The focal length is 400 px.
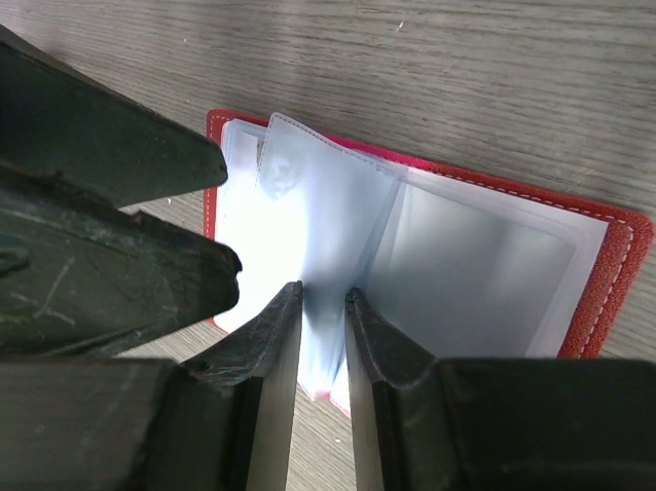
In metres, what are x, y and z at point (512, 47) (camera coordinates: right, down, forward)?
(0.049, -0.052, 0.105)

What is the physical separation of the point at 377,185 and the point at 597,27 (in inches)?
2.66

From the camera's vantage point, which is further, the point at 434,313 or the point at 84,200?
the point at 434,313

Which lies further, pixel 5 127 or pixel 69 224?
pixel 5 127

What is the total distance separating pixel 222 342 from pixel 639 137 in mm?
108

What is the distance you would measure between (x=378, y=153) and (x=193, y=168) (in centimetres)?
6.3

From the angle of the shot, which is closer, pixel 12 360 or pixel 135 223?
pixel 12 360

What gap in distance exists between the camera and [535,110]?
0.345 feet

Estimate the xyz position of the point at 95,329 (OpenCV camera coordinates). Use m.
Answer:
(-0.042, 0.015, 0.073)

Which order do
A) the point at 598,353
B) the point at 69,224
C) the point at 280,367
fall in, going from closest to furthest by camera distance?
the point at 69,224 < the point at 280,367 < the point at 598,353

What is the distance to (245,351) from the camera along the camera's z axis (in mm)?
84

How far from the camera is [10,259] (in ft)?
0.207

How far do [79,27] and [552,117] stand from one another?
0.824 ft

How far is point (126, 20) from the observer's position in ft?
0.656

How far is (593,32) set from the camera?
0.311 ft

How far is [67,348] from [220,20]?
0.144 m

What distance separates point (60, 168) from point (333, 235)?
0.089 meters

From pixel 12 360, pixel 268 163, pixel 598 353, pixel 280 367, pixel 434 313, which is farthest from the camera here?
pixel 268 163

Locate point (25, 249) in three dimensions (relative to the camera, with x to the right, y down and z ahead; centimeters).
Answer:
(-4.8, 0.1, 6.3)

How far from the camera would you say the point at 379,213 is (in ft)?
0.425

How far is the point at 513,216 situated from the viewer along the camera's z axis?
11.2 cm

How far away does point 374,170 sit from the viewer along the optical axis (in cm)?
13.0

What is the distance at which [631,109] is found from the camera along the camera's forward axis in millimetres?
93
